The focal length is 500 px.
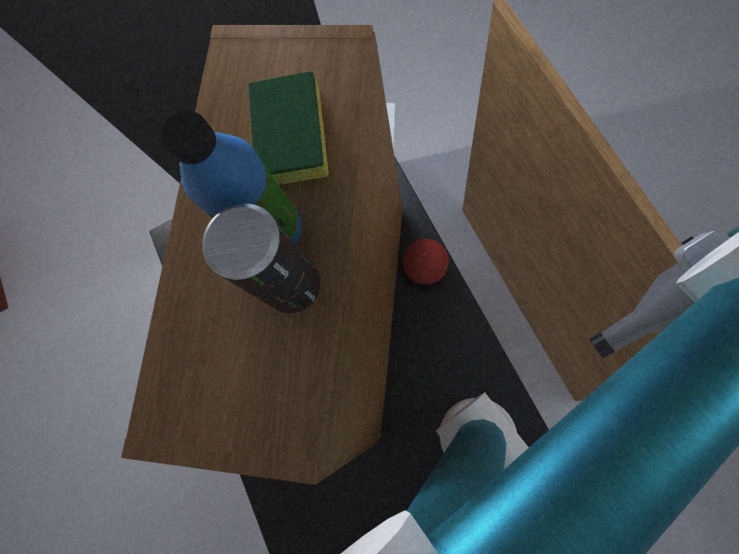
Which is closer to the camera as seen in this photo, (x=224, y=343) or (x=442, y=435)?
(x=224, y=343)

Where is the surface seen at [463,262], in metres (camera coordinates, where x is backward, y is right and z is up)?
(-1.815, 0.342, 0.052)

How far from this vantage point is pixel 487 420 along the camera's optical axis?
730mm

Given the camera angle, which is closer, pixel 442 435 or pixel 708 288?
pixel 708 288

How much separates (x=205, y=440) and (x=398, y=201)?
566mm

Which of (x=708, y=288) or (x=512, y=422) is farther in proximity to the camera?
(x=512, y=422)

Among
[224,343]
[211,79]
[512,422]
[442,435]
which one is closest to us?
[224,343]

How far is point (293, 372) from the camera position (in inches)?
17.12

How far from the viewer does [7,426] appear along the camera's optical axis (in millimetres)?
1876

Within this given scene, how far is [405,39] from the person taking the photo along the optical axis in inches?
81.94

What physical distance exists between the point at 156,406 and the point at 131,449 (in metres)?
0.041

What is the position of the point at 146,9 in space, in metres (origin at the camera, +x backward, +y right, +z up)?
(-0.953, -0.427, 0.512)

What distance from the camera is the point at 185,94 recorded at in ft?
3.880

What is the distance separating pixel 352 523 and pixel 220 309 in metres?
0.562

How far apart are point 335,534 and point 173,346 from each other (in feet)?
1.825

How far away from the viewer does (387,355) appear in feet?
2.922

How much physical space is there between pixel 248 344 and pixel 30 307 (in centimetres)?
198.4

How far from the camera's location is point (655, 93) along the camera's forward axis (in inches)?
74.19

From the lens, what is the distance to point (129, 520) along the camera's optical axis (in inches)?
68.32

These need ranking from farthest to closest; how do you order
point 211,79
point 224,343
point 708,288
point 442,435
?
point 442,435 > point 211,79 > point 224,343 > point 708,288

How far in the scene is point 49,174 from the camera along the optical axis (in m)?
2.135

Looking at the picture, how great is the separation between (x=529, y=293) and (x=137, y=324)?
56.89 inches

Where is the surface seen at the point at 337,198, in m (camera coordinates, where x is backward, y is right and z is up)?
(-0.471, -0.030, 0.075)
